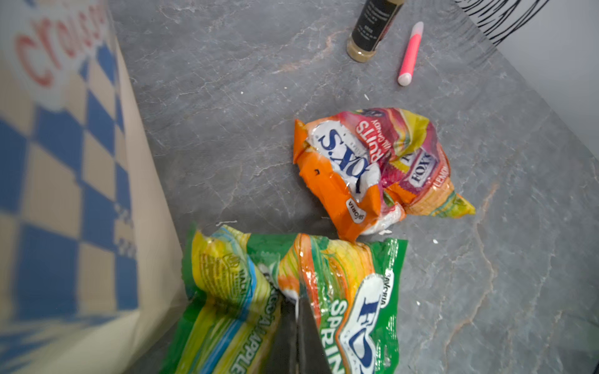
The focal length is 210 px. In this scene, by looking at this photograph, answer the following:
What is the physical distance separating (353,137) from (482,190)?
0.18 m

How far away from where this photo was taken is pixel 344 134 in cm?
17.0

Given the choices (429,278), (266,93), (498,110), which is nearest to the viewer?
(429,278)

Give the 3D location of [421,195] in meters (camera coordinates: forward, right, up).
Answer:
(0.157, 0.094, -0.004)

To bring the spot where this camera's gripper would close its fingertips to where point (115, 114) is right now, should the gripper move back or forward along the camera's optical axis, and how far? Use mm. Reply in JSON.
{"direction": "back", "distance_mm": 33}

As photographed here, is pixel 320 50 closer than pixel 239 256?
No

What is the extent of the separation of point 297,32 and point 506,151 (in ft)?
1.00

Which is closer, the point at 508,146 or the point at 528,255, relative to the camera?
the point at 528,255

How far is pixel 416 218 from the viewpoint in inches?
7.95

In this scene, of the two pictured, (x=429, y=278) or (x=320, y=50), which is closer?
(x=429, y=278)

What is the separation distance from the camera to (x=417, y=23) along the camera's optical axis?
31.8cm

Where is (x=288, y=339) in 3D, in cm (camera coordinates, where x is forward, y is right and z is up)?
(6.8, -0.3, -4.6)

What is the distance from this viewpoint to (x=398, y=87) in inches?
10.57

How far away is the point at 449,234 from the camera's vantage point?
20.4 centimetres

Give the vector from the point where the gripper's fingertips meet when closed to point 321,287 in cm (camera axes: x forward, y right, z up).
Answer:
(0.6, 1.2, 0.7)

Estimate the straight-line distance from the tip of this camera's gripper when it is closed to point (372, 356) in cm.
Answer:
6.0

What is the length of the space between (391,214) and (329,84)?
6.24 inches

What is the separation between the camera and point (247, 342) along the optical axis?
0.08 m

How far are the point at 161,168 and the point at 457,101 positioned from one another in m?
0.36

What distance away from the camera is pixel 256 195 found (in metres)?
0.17

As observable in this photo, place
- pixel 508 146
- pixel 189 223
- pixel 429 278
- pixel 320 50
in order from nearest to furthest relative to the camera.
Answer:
pixel 189 223 < pixel 429 278 < pixel 320 50 < pixel 508 146

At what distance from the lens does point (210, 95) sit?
0.646 ft

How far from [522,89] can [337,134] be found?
39.7 cm

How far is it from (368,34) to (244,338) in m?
0.29

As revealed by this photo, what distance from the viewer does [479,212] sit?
0.22 metres

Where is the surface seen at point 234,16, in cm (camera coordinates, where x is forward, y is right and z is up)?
(24.4, -7.3, 19.0)

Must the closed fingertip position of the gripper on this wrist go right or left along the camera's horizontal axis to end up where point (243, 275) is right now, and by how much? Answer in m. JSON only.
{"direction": "left", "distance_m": 0.022}
